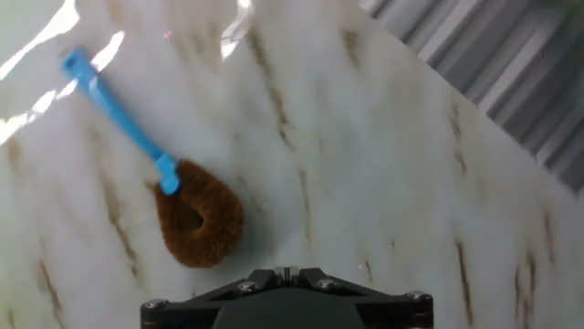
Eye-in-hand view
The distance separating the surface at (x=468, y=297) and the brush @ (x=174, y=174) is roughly 323 millimeters.
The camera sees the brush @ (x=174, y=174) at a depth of 384 millimeters.
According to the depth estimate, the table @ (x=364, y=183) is 423 millimeters from the camera.
